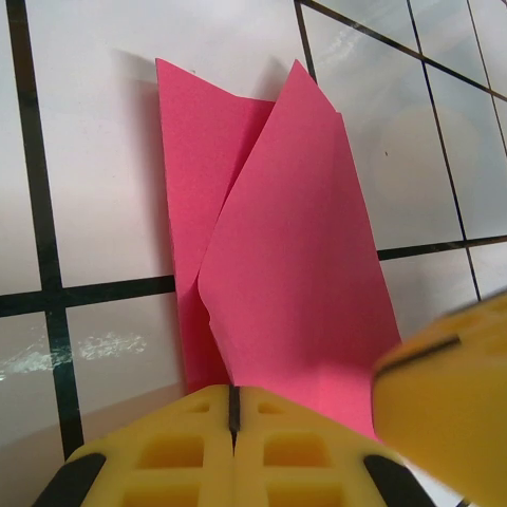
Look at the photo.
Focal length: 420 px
Input: How distant is the paper at (278, 268) from the gripper fingertips?
a: 4.1cm b: 6.4cm
Output: a
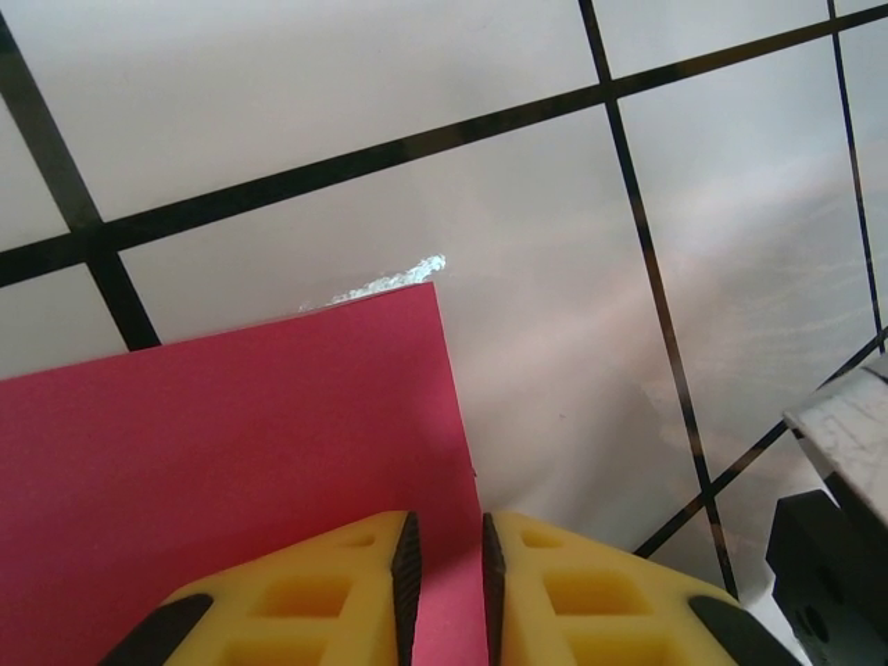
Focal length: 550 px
Input: How distant is the paper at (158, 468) from the gripper fingertips?
a: 10.4cm b: 2.2cm c: 4.7cm
Output: c
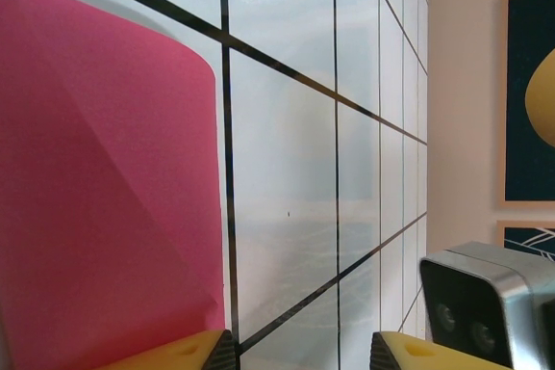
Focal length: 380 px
Input: How distant is the pink paper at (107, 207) from the gripper fingertips?
a: 12.4cm b: 5.6cm c: 8.3cm
Output: b
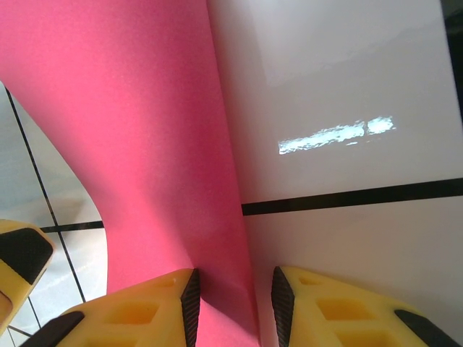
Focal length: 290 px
Input: How distant is the pink sheet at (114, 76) from the gripper fingertips?
a: 8.0cm b: 12.2cm
Output: a
